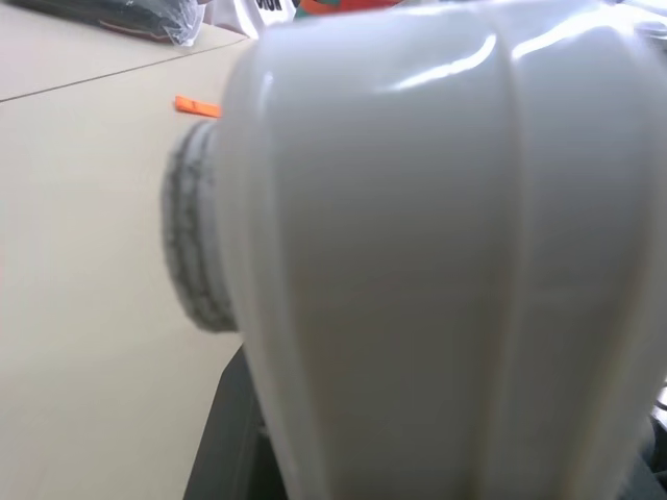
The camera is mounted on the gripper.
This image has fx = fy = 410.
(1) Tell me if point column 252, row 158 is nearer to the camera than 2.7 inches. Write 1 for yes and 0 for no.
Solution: 1
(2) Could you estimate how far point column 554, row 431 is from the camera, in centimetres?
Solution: 5.5
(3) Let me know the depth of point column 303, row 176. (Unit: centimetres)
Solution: 4.7
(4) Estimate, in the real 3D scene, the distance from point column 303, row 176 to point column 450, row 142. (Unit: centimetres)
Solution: 1.7
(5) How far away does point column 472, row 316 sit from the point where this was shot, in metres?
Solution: 0.050
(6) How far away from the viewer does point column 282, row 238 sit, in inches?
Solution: 1.8
